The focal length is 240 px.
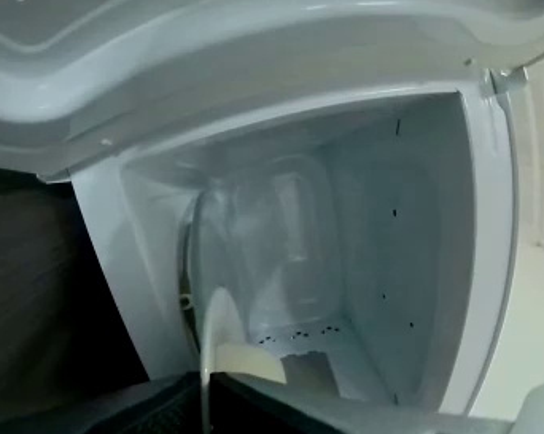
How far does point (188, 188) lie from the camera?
0.23 meters

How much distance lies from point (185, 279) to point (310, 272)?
272 millimetres

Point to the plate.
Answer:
[220,328]

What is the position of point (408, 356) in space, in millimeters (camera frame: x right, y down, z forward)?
(151, 137, 225)

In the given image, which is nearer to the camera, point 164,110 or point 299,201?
point 164,110

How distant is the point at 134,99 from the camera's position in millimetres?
66

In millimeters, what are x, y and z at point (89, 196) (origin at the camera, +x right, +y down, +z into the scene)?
(-94, -14, 104)

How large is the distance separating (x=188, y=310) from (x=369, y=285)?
254 mm

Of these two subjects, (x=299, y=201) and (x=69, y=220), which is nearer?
(x=69, y=220)

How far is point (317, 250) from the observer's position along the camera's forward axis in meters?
0.40

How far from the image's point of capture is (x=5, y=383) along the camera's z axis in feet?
0.14

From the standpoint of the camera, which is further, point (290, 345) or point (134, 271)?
point (290, 345)

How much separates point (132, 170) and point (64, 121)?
2.34 inches

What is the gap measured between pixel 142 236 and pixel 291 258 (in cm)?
30.5

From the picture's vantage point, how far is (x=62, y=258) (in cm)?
9.9

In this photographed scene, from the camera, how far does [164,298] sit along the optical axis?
0.13 meters

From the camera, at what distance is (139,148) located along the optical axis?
10.0 cm

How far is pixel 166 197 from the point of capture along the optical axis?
16.7 centimetres
